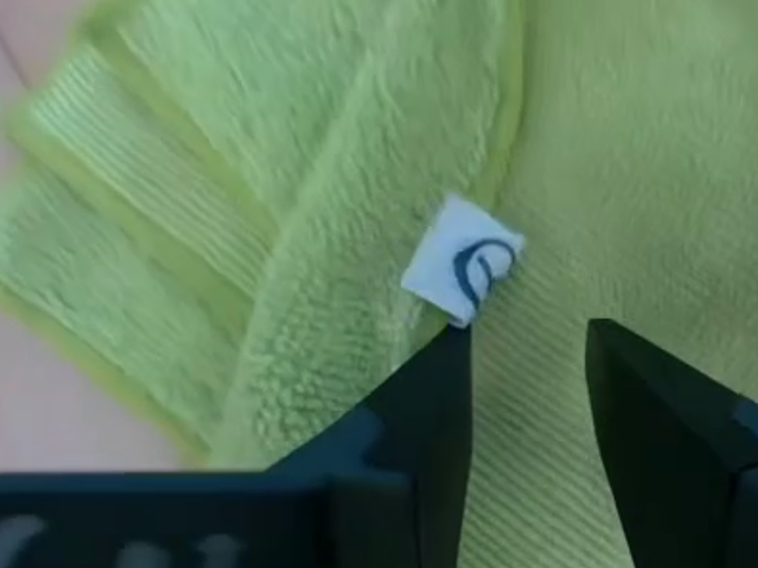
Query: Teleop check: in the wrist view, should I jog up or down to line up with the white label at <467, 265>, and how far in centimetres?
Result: 1.0 centimetres up
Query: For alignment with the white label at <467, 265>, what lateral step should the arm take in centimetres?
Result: 1.0 centimetres to the left
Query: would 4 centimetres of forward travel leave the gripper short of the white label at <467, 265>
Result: Nope
